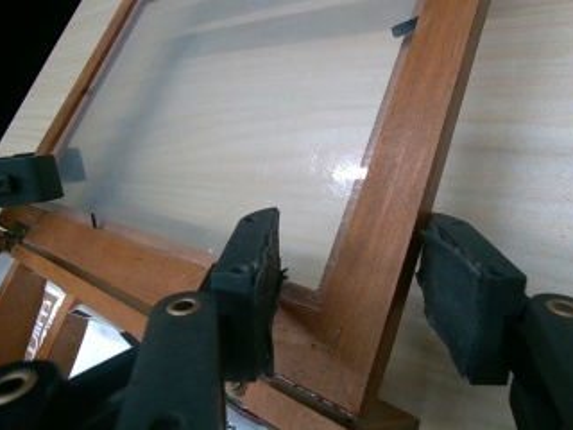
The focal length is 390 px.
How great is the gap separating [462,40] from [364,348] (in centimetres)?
7.9

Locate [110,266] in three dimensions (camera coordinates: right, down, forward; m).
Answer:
(-0.070, 0.020, 0.160)

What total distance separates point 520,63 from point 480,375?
0.127 m

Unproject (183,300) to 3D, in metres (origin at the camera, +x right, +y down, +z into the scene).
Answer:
(-0.018, 0.015, 0.072)

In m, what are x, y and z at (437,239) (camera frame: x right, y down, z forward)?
(0.032, 0.005, 0.080)

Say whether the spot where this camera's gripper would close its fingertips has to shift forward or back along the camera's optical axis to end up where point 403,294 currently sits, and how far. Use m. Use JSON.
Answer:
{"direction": "back", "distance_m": 0.028}

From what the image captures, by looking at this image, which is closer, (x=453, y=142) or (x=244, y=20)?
(x=453, y=142)

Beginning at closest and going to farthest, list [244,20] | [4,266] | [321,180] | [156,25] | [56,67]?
1. [321,180]
2. [4,266]
3. [244,20]
4. [156,25]
5. [56,67]

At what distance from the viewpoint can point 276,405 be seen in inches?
3.11

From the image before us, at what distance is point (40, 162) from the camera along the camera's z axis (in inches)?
7.97

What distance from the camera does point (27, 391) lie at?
0.176 feet

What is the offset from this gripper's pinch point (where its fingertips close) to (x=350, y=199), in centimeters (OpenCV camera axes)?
(0.9, -1.3, 5.0)

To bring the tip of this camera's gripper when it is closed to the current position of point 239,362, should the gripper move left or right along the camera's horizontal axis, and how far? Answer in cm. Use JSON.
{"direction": "left", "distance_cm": 2.7}

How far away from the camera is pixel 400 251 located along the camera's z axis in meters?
0.083

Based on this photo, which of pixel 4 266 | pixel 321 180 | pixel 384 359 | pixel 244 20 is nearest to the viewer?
pixel 384 359

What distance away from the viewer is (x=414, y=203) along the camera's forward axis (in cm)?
8.7

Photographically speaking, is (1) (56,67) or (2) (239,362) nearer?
(2) (239,362)

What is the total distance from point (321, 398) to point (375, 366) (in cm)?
1.3

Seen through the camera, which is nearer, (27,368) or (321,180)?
(27,368)

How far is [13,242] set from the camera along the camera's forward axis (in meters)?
0.217

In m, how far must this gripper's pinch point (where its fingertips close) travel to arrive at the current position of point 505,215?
0.059

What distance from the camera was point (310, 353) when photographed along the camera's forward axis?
0.274 feet

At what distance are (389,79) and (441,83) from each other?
0.288ft

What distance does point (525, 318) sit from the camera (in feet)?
0.209

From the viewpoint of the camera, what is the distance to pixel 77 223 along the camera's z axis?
0.626 ft

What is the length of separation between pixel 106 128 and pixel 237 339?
297mm

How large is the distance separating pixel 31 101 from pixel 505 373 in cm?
53.8
